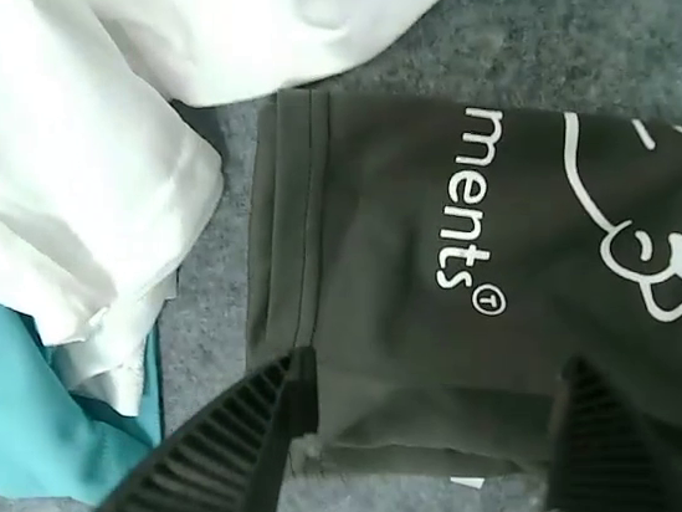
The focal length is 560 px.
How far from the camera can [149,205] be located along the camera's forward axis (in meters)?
0.18

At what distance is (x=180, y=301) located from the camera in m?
0.22

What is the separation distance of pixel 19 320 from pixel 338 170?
119 millimetres

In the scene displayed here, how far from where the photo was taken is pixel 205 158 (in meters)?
0.20

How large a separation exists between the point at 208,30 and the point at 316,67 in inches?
1.48

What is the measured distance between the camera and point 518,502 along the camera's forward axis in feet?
0.76

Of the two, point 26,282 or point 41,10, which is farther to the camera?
point 26,282

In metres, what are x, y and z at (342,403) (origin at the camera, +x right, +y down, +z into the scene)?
(0.000, 0.051, 0.193)

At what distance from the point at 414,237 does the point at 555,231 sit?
46 millimetres

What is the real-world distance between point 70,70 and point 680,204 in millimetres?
191

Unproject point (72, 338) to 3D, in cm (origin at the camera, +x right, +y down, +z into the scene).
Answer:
(-8.9, 2.7, 18.8)

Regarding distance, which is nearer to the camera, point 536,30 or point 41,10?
point 41,10

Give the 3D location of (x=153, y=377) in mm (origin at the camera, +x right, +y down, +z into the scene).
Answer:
(-76, 49, 228)

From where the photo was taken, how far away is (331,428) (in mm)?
195

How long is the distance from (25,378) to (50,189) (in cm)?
6.9

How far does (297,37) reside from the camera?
19.1 centimetres

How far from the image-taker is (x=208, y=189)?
0.655ft

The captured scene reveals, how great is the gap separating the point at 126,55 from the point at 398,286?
0.382 feet

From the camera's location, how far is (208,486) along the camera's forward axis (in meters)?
0.09

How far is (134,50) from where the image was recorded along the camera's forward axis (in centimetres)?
18.4
